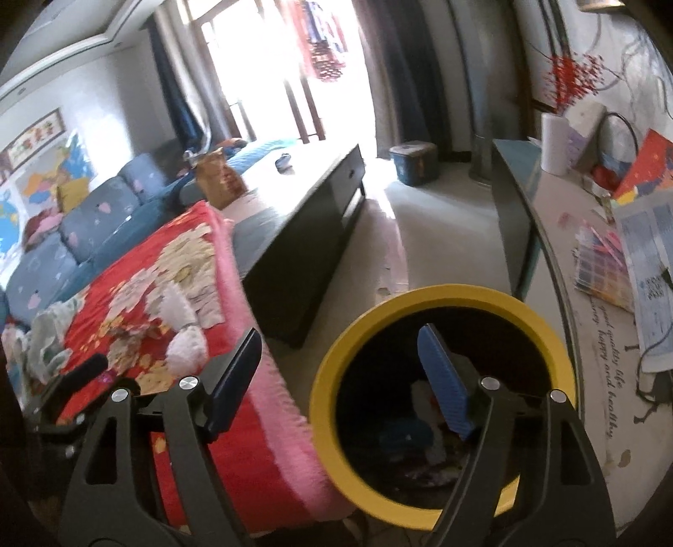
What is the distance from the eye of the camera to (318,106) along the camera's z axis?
2125 mm

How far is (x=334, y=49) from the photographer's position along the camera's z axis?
1957 mm

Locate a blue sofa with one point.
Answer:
[84, 219]

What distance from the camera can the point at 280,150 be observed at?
5.395 feet

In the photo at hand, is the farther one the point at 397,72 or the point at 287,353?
the point at 397,72

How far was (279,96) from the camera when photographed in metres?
2.136

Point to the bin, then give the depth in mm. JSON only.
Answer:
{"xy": [337, 370], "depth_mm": 261}

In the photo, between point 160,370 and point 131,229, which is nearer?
point 160,370

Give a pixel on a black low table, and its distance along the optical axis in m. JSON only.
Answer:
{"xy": [316, 235], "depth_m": 0.972}

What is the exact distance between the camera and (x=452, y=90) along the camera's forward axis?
137.3 centimetres

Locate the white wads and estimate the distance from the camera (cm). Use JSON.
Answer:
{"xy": [187, 349], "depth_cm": 20.7}

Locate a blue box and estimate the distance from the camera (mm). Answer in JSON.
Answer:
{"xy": [414, 162], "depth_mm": 1523}

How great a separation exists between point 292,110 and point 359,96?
728 millimetres

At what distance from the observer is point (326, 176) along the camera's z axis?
1.014 m

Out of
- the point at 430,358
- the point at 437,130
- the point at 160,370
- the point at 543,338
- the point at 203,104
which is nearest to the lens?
the point at 430,358

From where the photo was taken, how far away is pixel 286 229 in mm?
760

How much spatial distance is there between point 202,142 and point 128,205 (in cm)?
103.9

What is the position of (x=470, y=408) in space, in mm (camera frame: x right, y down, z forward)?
(42, 44, 65)

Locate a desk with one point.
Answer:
[589,337]

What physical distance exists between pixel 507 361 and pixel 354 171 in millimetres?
1298

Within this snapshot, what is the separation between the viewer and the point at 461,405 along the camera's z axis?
0.223 ft

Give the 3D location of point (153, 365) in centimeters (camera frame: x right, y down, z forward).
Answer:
(-22.2, 11.8, 24.2)

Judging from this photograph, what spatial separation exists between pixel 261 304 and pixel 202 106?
259.9cm
